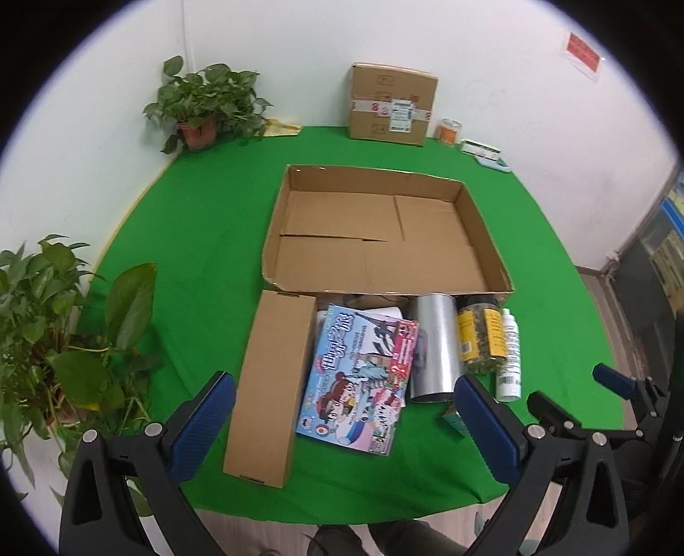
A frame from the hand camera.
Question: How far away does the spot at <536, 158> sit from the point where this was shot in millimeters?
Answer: Approx. 805 millimeters

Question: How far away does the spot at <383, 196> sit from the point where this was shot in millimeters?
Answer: Approx. 548 millimeters

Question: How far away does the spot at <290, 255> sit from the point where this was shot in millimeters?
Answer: Approx. 449 millimeters

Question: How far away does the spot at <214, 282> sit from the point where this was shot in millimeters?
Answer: Approx. 424 millimeters

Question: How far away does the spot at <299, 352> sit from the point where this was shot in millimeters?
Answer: Approx. 313 millimeters

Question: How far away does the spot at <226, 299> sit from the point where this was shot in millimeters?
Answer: Approx. 406 millimeters

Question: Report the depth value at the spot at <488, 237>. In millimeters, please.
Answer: Approx. 440 millimeters

